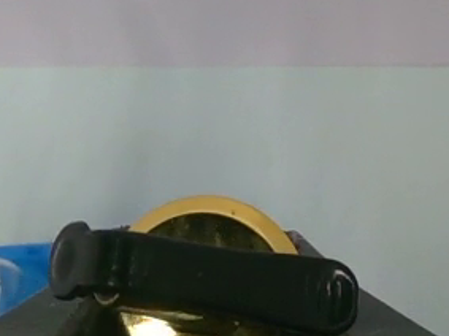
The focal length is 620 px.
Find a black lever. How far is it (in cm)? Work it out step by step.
Location: (303, 294)
Endpoints: (50, 257), (355, 301)
Size in the image = √((355 − 50)² + (301 − 257)²) = 308 px
Real size ≈ 4.5 cm
Distance = focal length × real size / size in the image = 620 × 4.5 / 308 = 9.1 cm
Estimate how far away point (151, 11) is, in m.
0.556
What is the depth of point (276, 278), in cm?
8.5
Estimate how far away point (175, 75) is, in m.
0.615
